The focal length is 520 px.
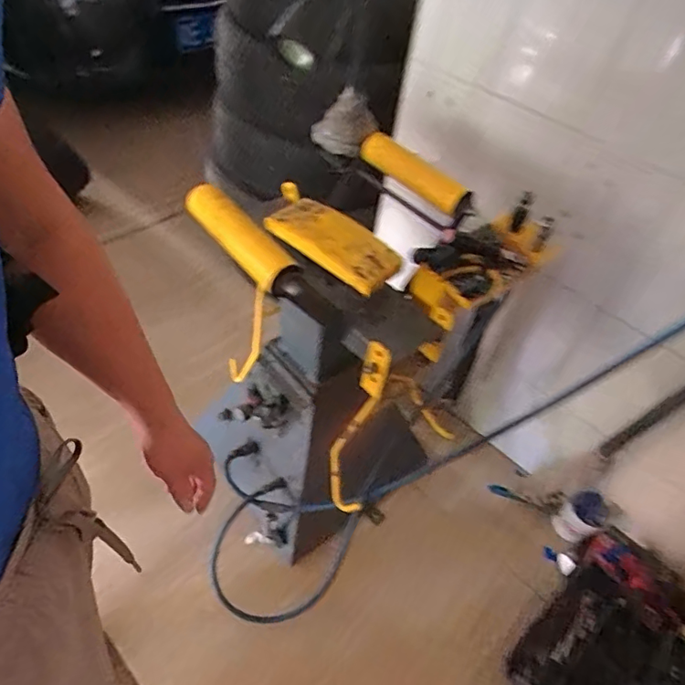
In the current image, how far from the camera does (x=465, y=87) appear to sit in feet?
3.394

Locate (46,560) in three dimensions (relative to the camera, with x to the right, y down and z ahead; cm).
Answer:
(-21.0, 15.4, 36.4)

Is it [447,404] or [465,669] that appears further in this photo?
[447,404]

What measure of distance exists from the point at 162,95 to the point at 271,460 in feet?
5.784

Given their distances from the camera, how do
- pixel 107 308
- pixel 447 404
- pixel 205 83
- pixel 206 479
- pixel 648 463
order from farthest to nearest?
1. pixel 205 83
2. pixel 447 404
3. pixel 648 463
4. pixel 206 479
5. pixel 107 308

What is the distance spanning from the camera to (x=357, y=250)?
907mm

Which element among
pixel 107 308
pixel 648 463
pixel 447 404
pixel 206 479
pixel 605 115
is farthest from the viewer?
pixel 447 404

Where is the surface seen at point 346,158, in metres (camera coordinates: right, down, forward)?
(0.007, -0.351, 1.006)

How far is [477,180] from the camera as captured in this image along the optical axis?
45.07 inches

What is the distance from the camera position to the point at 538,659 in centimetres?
112.8

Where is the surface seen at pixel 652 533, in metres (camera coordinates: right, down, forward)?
(0.739, 0.457, 1.266)

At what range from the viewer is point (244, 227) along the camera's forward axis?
76.6 centimetres

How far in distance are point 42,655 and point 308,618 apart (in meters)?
0.998

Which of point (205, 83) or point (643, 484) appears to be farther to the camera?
point (205, 83)

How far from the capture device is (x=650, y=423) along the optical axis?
1138mm

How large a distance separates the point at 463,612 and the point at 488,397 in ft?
1.860

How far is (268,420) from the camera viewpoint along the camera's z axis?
1152mm

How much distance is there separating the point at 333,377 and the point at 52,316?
33.14 inches

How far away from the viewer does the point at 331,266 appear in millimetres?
910

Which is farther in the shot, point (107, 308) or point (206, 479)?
point (206, 479)

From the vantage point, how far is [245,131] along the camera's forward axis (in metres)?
1.346

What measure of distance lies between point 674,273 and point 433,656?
37.78 inches

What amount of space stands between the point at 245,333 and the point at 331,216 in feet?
2.713
